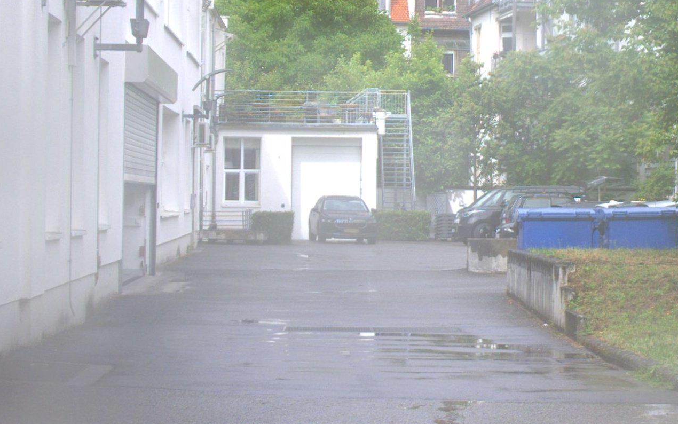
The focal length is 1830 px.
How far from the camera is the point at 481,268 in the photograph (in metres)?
34.5

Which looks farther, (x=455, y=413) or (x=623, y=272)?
(x=623, y=272)

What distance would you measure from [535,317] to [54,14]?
873cm

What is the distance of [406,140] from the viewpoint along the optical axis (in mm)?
74422

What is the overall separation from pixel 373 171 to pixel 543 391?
50.2 m

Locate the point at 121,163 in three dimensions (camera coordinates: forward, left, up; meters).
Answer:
(25.64, 3.04, 0.67)

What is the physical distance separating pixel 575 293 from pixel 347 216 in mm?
35091

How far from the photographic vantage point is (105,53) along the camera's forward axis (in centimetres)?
2216

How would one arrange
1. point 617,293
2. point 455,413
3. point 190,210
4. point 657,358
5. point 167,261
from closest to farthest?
point 455,413 → point 657,358 → point 617,293 → point 167,261 → point 190,210

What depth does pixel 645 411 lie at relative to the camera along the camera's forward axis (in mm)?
13032

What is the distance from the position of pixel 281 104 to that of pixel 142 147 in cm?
4094

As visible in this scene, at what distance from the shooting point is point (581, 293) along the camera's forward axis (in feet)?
69.9

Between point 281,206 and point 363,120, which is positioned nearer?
point 281,206

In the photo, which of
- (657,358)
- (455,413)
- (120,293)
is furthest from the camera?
(120,293)

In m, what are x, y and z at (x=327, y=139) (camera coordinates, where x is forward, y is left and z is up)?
(64.21, 0.41, 2.53)

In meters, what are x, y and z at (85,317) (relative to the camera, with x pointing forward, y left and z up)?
(20.65, 2.85, -1.17)

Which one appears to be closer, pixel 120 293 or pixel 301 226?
pixel 120 293

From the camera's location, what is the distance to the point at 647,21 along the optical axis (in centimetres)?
2393

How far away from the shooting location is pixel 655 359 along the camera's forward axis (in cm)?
1625

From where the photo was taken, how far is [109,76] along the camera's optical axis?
884 inches

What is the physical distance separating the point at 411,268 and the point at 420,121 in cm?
3788

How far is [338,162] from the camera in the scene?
64298mm

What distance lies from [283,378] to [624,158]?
5391cm
